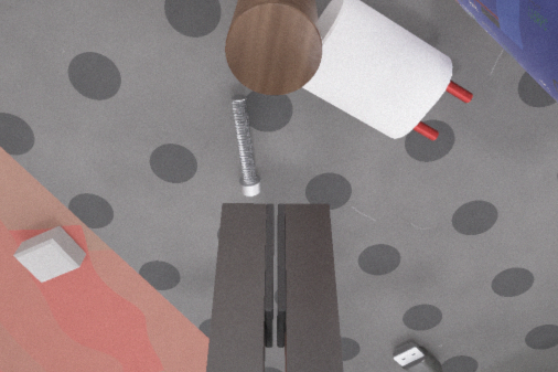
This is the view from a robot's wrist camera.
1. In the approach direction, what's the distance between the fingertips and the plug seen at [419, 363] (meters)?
0.022m
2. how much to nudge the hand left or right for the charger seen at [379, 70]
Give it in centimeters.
right 3.4cm
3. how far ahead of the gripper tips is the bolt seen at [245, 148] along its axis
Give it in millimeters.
61mm
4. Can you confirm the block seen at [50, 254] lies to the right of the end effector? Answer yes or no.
no
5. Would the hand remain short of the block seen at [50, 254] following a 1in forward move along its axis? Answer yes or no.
yes
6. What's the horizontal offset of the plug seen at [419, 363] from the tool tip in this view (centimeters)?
right 7.5cm
